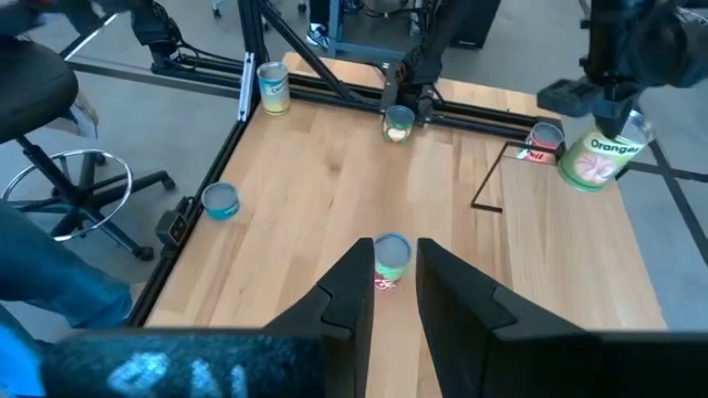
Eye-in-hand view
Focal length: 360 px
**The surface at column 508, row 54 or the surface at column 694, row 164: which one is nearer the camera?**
The nearer one is the surface at column 694, row 164.

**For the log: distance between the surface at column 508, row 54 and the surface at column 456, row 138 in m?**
roughly 2.11 m

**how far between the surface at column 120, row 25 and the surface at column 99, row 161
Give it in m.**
Approximately 1.39 m.

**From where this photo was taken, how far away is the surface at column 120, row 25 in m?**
About 2.48 m from the camera.

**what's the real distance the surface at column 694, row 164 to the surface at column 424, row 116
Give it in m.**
Estimated: 2.08 m.

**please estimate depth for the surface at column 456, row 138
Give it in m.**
I'd say 0.85 m.

